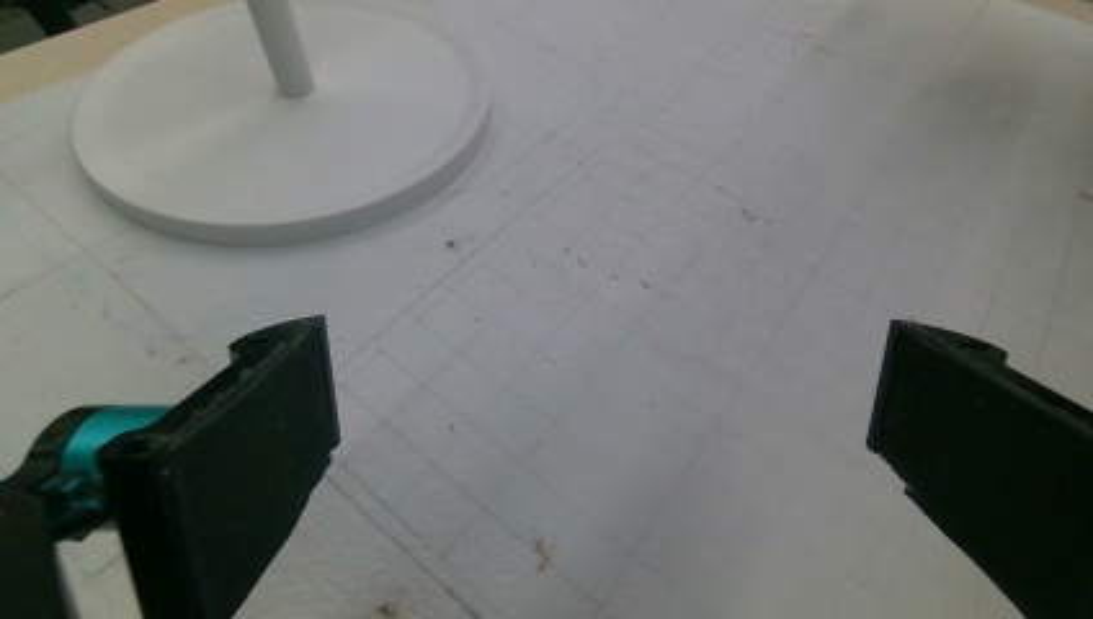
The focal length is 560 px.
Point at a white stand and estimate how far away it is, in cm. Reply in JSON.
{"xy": [238, 161], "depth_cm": 26.4}
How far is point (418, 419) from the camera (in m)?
0.203
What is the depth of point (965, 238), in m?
0.280
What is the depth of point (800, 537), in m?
0.187
